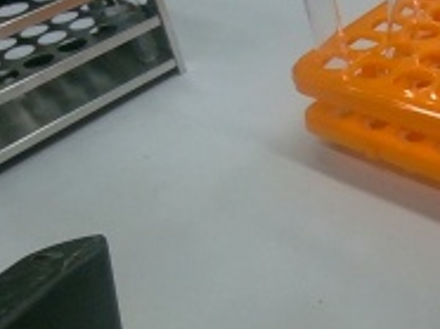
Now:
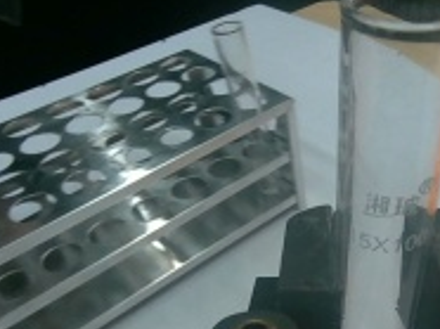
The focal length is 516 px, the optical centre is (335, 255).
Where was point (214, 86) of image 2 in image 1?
out of view
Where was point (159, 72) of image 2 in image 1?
out of view
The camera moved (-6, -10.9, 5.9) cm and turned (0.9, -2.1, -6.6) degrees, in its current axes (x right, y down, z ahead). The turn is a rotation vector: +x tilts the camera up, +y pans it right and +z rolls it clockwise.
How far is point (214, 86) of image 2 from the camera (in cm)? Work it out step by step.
Same point in image 1: out of view, so can't triangulate
Depth ≈ 28.1 cm
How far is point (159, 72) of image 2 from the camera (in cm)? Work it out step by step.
Same point in image 1: out of view, so can't triangulate
Depth ≈ 29.8 cm
